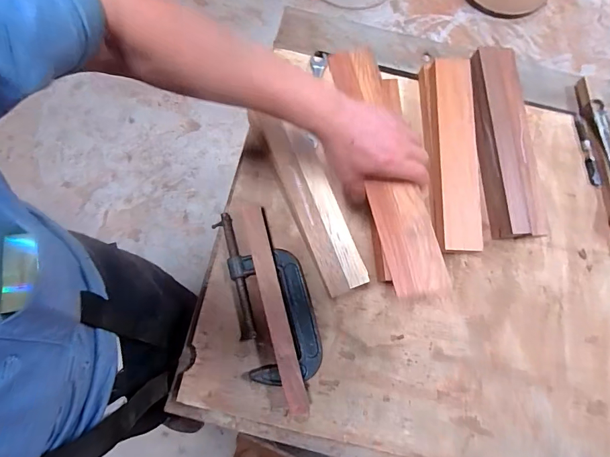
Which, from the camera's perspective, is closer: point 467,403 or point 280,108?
point 280,108

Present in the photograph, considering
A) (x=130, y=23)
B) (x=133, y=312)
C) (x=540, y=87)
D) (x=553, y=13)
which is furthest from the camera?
(x=553, y=13)

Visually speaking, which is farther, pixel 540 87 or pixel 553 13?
pixel 553 13

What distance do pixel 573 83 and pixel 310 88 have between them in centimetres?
61.8

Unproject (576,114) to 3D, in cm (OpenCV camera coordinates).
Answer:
(49.3, -20.8, 69.6)

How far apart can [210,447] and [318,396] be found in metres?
0.82

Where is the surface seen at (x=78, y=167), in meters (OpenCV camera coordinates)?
(-0.798, -0.216, 1.328)

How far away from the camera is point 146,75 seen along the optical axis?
34.6cm

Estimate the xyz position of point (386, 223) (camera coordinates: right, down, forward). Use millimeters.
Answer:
(94, -6, 440)

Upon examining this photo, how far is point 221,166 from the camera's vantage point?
1.40 metres

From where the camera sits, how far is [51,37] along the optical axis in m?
0.26

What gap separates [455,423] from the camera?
1.905 feet

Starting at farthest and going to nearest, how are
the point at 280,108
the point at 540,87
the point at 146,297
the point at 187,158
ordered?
the point at 187,158
the point at 540,87
the point at 146,297
the point at 280,108

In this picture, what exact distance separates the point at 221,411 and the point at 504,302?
0.48 m

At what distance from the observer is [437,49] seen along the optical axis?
719 millimetres

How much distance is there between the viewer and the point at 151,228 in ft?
4.35

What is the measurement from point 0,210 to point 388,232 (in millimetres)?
354

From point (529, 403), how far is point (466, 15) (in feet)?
5.12

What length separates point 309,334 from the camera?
0.59 meters

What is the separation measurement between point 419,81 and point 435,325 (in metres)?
0.42

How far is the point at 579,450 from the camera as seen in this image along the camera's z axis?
22.53 inches

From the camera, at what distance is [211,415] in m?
0.58

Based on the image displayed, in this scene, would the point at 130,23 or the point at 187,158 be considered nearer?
the point at 130,23
